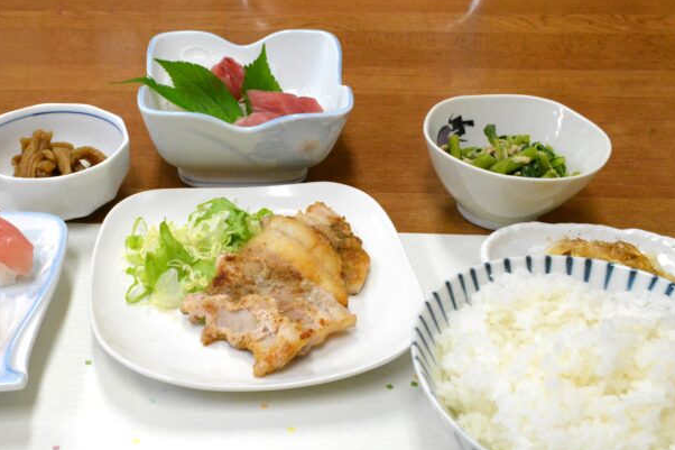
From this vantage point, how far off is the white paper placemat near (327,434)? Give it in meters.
0.448 m
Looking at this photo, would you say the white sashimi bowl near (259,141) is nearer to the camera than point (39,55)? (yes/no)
yes
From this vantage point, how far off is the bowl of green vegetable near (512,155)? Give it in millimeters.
568 mm
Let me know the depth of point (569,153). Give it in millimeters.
588 mm
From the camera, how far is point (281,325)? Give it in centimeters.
46.7 cm
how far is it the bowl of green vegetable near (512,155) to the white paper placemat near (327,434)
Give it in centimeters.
22.9 cm
